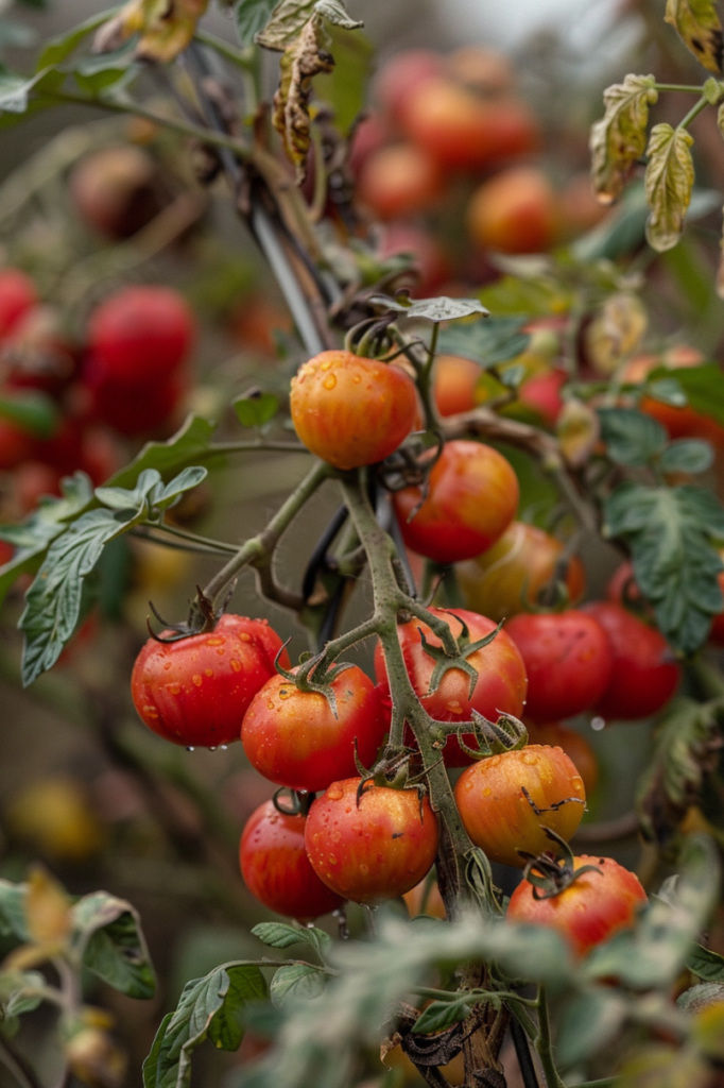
The vector from the tomato leaf located at <668, 184> to the surface at <400, 797> has a length of 9 in.
Seen from the camera, of the yellow-orange tomato located at <515, 573> and the green leaf located at <64, 588> the further one is the yellow-orange tomato.
The range from the camera to the yellowing leaf located at <621, 134> is 20 in.
Along the camera's viewing axis, the tomato leaf located at <668, 184> is 19 in out.
Measured point to point, the green leaf located at <64, 588> and the yellow-orange tomato located at <515, 573> are 7 in apart.
Measured point to point, the tomato located at <455, 681> and the yellowing leaf located at <621, 134> are 8 in apart.
